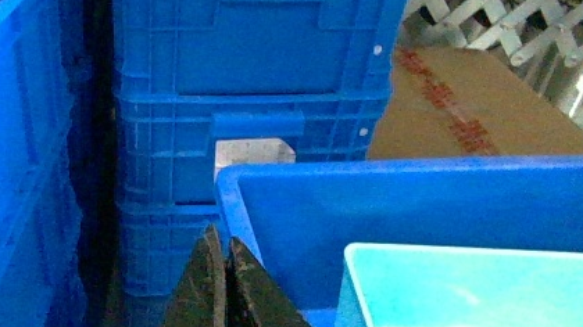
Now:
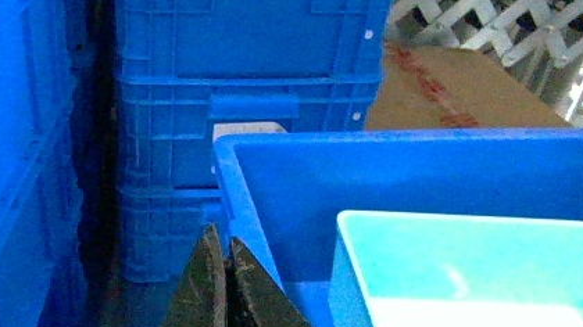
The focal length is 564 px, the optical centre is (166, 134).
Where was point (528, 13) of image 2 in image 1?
[539, 11]
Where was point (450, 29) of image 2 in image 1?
[458, 28]
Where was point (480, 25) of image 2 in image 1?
[489, 24]
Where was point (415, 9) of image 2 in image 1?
[423, 7]
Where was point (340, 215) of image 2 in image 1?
[347, 248]
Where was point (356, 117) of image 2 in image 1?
[362, 132]
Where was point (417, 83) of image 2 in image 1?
[424, 87]
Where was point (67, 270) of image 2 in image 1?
[65, 292]
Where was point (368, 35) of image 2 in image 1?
[377, 50]
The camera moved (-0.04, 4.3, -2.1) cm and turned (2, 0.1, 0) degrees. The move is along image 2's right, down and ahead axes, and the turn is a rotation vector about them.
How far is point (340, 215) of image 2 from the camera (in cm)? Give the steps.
Same point in image 1: (347, 248)
Lens distortion: small
With the camera's turn undone = (347, 248) rotated by (-2, -0.1, 0) degrees = (347, 269)
Shift in y = 269 - 215 = 54 px
Pixels from centre = 269 - 134 = 135 px
Depth = (focal length * move down - pixels from centre * move ahead) / shift = (564 * 4.3 - 135 * (-2.1)) / 54 = (2425.2 - (-283.5)) / 54 = 2708.7 / 54 = 50.2 cm
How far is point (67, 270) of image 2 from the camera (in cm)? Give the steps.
Same point in image 1: (65, 292)
Lens distortion: small
With the camera's turn undone = (65, 292) rotated by (-2, -0.1, 0) degrees = (63, 314)
Shift in y = 314 - 270 = 44 px
Pixels from centre = 314 - 134 = 180 px
Depth = (focal length * move down - pixels from centre * move ahead) / shift = (564 * 4.3 - 180 * (-2.1)) / 44 = (2425.2 - (-378)) / 44 = 2803.2 / 44 = 63.7 cm
